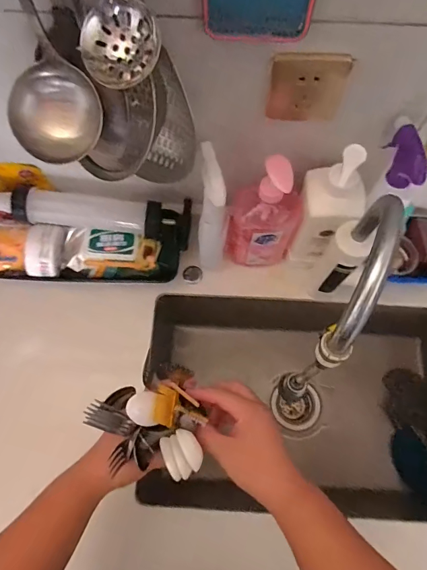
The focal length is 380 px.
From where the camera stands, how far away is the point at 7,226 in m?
0.67

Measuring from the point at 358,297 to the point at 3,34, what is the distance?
538 mm

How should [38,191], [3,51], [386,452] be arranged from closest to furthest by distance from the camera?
[3,51]
[38,191]
[386,452]

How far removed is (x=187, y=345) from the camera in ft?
2.88

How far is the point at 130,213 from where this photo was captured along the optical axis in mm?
769

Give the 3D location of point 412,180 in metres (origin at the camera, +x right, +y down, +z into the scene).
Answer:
(0.244, -0.128, 0.471)

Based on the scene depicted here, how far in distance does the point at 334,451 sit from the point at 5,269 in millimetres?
817

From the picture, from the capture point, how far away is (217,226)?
0.59m

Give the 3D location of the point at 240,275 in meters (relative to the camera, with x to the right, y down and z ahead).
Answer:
(0.051, -0.018, 0.714)

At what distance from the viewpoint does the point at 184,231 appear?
0.67 meters

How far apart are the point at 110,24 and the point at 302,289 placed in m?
0.49

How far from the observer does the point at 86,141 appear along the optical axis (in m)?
0.41

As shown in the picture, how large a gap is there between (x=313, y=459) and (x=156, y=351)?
1.517 feet

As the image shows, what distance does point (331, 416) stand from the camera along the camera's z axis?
3.049 ft

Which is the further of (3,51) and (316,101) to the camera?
(3,51)

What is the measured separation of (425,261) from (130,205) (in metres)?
0.56

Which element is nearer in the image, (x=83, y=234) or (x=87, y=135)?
(x=87, y=135)

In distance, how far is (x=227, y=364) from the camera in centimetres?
87.6

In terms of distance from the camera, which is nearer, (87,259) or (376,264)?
(376,264)

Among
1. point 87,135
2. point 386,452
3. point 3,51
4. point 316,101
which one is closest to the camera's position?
point 87,135

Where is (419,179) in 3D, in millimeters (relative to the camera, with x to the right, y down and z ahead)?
(250, -128, 465)

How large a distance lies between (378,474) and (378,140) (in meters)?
0.74

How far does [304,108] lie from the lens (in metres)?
0.46
